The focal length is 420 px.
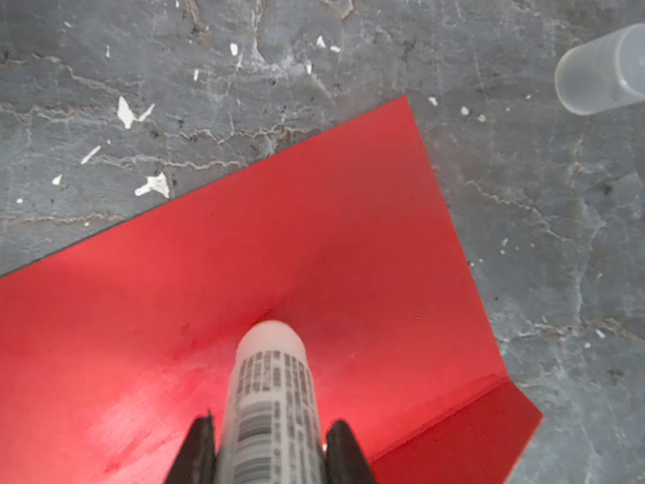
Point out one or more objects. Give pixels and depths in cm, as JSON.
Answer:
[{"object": "white glue stick", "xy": [271, 408], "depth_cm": 9.6}, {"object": "envelope", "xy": [92, 343], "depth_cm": 13.2}]

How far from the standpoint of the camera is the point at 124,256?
0.133 m

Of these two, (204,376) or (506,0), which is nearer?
(204,376)

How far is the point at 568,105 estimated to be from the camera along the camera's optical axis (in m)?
0.175

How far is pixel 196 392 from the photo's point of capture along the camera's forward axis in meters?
0.143

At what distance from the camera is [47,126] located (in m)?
0.123

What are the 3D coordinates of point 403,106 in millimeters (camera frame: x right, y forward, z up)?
(29, 157, 48)

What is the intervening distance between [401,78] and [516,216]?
0.069 meters

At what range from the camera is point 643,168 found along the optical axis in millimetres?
189

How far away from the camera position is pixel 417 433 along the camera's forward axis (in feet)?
0.546

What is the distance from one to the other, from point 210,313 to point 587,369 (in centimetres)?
15.4

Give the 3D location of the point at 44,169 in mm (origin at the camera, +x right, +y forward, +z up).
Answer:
(-91, 124, 22)

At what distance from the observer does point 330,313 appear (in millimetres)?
154

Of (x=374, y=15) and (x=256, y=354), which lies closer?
(x=256, y=354)

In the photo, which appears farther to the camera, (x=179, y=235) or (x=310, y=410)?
(x=179, y=235)

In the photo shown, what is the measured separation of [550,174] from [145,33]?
16.2 cm

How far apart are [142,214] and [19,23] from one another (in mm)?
70

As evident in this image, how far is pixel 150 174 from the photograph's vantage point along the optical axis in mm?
133
